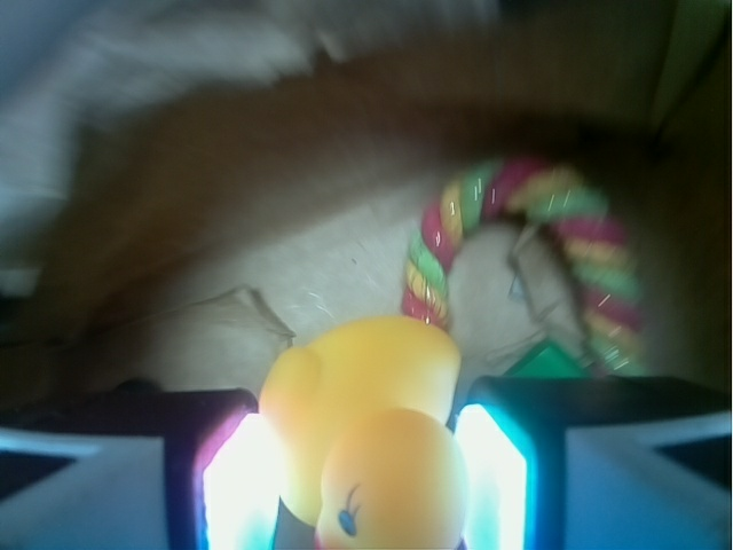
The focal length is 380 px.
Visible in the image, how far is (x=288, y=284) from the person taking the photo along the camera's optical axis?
0.516 ft

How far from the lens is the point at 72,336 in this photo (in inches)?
6.35

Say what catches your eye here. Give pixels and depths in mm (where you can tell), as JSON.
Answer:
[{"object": "red-yellow-green rope toy", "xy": [498, 193]}, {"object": "green block", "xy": [549, 361], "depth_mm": 124}, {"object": "yellow duck", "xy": [361, 425]}]

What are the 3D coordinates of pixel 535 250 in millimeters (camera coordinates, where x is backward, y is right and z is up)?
(-144, 72, 12)

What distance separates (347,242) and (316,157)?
1.40 inches

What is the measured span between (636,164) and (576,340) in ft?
0.23

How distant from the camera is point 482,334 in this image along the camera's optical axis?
146 millimetres

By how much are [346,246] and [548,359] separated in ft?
0.28

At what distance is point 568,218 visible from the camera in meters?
0.12

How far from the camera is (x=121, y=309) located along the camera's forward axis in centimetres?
16.1

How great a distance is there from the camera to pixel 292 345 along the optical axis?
0.505 ft

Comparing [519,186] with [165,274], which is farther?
[165,274]

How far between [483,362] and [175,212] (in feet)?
0.43

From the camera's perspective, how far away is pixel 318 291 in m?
0.16

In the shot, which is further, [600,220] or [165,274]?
[165,274]

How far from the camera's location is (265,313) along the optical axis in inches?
6.18

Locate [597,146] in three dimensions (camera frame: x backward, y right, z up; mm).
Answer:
(-135, 93, 50)
